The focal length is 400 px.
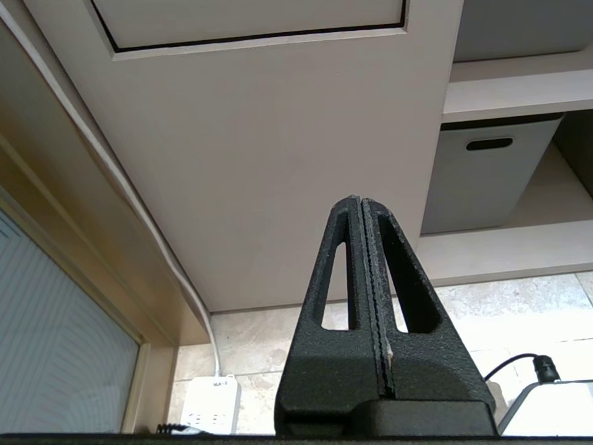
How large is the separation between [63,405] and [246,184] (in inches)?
13.72

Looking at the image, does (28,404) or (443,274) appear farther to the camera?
(443,274)

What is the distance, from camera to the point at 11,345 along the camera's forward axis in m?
0.431

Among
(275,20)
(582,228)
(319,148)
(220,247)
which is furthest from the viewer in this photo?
(582,228)

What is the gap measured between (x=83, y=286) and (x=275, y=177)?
28.3 centimetres

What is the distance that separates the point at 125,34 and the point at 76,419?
1.511 feet

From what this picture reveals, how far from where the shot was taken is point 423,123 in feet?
1.590

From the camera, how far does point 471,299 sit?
79.3cm

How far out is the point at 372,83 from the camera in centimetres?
44.0

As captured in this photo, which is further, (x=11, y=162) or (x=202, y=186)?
(x=202, y=186)

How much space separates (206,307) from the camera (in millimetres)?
789

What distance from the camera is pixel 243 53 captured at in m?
0.406

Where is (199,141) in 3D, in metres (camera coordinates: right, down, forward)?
(-0.113, -0.096, 0.485)

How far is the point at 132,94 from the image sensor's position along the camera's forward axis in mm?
433

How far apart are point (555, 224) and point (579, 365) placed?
302 millimetres

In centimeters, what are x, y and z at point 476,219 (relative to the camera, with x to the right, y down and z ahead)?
(37.8, -0.6, 81.8)

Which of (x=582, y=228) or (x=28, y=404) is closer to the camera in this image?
(x=28, y=404)

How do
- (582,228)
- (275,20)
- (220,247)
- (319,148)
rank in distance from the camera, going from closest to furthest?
(275,20) < (319,148) < (220,247) < (582,228)

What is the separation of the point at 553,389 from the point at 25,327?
60.1 centimetres

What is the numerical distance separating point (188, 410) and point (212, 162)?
452mm

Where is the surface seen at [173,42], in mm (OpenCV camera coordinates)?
(-121, -177, 407)

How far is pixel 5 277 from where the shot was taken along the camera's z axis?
16.72 inches

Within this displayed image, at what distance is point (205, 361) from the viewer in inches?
31.12
